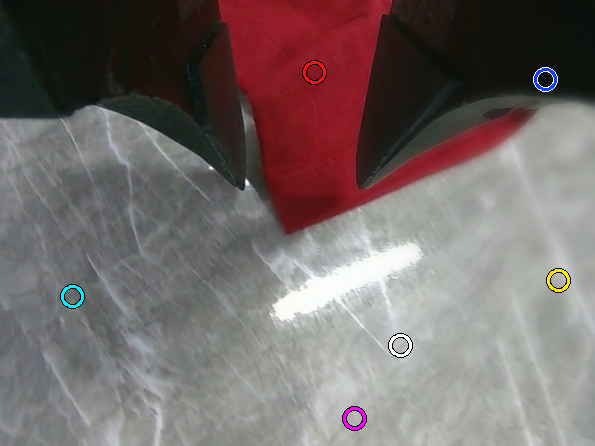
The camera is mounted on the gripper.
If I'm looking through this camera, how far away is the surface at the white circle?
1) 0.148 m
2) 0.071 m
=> 1
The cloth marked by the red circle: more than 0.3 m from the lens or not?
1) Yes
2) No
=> 2
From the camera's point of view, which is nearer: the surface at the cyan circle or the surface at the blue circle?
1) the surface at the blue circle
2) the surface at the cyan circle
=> 1
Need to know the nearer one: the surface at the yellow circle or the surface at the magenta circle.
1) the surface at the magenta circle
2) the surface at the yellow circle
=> 1
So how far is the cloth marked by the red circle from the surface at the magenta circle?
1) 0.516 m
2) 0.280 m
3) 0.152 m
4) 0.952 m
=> 3
